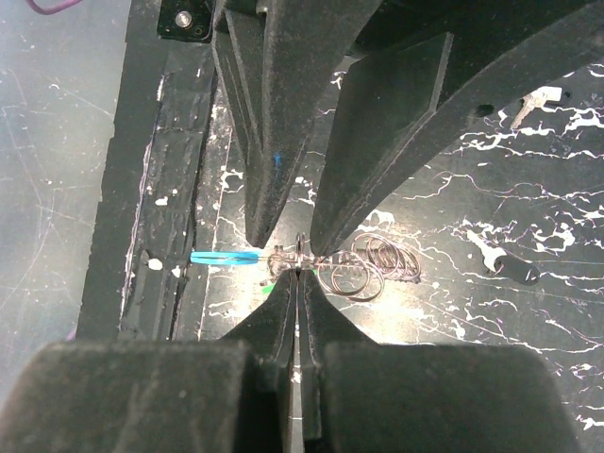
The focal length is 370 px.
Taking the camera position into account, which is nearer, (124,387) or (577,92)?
(124,387)

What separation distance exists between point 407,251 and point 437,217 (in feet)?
0.165

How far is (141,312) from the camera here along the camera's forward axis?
0.445 meters

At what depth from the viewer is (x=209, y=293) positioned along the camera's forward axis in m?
0.435

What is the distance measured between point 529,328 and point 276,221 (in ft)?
1.246

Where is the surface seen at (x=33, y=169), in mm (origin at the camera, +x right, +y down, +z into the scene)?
(-347, -78, 471)

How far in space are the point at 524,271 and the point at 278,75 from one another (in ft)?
1.325

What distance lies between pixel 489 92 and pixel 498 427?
3.31 inches

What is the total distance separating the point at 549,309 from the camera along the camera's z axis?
391 millimetres

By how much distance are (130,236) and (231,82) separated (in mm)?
372

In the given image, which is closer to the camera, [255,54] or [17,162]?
[255,54]

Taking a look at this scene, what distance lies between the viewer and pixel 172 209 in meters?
0.449

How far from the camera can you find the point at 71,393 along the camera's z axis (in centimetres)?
3.1

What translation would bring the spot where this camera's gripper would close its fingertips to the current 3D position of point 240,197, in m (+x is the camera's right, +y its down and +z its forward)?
(-0.072, -0.058, 0.287)

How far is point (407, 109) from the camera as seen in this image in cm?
10.1

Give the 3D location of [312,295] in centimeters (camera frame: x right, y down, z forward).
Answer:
(0.3, 2.0, 11.3)

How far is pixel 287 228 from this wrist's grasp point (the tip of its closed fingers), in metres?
0.280

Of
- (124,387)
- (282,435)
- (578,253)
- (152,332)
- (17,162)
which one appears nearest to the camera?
(124,387)

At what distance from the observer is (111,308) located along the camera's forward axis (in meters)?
0.446

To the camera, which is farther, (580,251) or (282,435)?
(580,251)

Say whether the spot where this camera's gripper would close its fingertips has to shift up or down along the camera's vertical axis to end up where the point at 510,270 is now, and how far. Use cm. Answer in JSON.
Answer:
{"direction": "down", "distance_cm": 2.4}

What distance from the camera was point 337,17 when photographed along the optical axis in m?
0.070

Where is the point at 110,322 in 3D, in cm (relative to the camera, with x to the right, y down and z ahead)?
(-23.2, 11.2, 44.5)

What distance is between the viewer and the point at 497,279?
398mm

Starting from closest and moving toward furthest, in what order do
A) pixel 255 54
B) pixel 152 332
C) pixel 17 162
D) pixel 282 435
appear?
1. pixel 282 435
2. pixel 255 54
3. pixel 152 332
4. pixel 17 162

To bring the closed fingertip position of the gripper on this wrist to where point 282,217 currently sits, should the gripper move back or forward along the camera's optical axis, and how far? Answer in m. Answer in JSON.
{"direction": "forward", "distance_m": 0.281}
